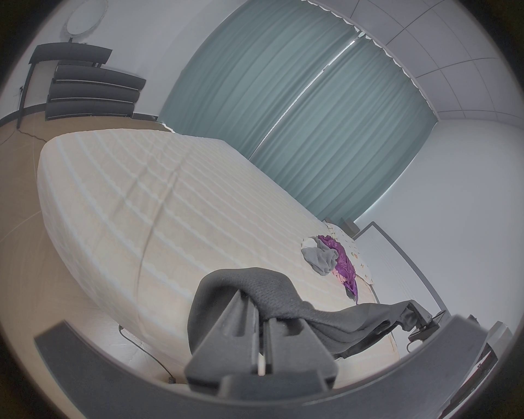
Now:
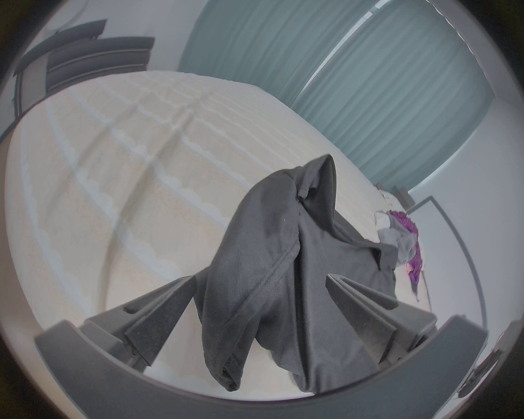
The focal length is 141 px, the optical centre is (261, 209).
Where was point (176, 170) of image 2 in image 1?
[172, 208]
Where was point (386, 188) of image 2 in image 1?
[334, 221]
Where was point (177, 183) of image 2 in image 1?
[173, 214]
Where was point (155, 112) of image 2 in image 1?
[157, 174]
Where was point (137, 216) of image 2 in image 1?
[158, 224]
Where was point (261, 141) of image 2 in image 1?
[215, 193]
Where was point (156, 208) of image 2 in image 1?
[165, 223]
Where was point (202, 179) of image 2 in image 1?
[183, 213]
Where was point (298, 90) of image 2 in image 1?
[257, 144]
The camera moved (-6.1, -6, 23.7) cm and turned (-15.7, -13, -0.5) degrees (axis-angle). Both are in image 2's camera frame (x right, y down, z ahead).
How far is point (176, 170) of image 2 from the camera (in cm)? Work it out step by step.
Match in image 1: (172, 208)
Lens distortion: too large to triangulate
Depth ≈ 15.6 cm
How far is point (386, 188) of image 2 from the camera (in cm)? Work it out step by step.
Match in image 1: (334, 221)
Lens distortion: too large to triangulate
Depth ≈ 134.7 cm
